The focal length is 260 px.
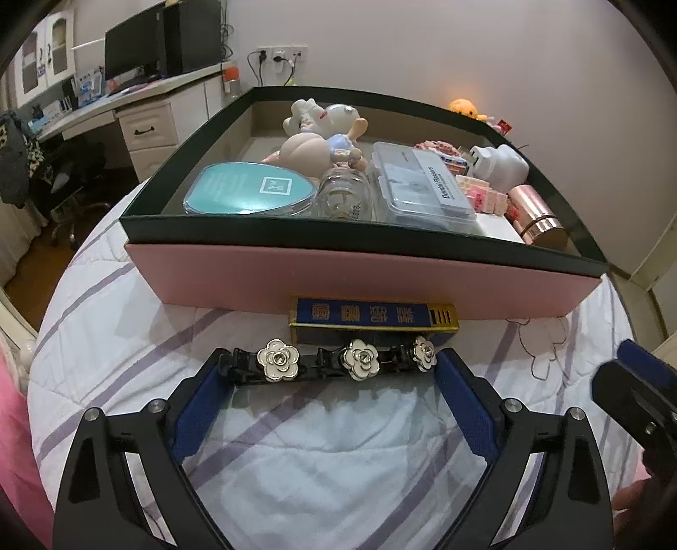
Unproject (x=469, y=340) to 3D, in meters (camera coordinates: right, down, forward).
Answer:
(0.075, 0.034, 0.125)

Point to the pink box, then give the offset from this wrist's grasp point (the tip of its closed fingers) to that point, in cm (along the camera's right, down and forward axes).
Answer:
[364, 277], offset (1.3, -3.5, -2.9)

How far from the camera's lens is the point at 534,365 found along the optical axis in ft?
0.382

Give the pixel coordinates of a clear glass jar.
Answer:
(345, 199)

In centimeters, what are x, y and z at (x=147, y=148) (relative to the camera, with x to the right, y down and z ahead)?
(-74.5, -52.6, 75.9)

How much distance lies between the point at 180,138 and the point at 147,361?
1012mm

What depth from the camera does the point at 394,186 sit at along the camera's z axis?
0.484 feet

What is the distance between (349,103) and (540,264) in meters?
0.244

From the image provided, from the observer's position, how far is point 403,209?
13.6 centimetres

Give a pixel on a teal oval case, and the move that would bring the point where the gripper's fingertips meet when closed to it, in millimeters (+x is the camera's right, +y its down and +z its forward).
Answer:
[250, 191], offset (-42, -80, -6)

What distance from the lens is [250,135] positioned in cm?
23.6

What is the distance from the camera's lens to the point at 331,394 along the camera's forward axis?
0.104m

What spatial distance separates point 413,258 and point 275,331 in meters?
0.071

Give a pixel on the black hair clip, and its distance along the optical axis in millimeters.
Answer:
(339, 360), 98 millimeters

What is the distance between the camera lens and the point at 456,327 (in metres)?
0.112

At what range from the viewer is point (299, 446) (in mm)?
88

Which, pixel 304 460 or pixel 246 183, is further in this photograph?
pixel 246 183

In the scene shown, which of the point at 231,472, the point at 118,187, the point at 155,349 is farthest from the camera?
the point at 118,187

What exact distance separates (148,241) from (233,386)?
7.2 cm

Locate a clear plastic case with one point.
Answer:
(423, 188)

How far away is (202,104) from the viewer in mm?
819

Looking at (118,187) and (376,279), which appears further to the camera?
(118,187)

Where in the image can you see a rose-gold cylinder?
(538,216)
